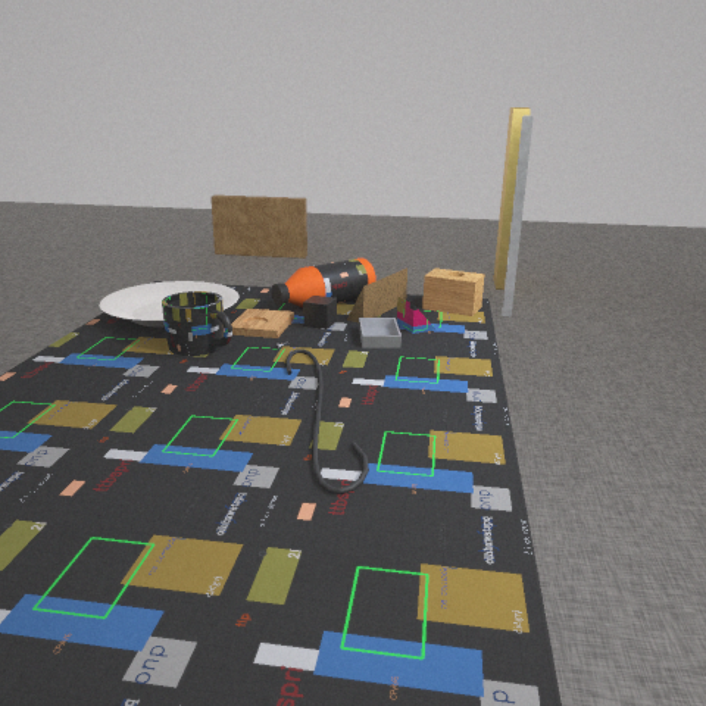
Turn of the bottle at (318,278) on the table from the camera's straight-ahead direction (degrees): 52 deg
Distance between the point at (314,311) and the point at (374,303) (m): 0.10 metres
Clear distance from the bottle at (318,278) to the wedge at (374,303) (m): 0.02 metres
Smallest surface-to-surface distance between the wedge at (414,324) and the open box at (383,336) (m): 0.01 metres
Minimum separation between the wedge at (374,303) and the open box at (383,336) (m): 0.02 metres
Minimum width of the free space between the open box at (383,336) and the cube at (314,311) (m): 0.04 metres
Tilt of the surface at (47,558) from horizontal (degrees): 0 deg
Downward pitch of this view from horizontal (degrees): 22 deg
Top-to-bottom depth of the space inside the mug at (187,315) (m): 0.06 metres
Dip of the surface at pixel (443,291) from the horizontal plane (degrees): 90 deg
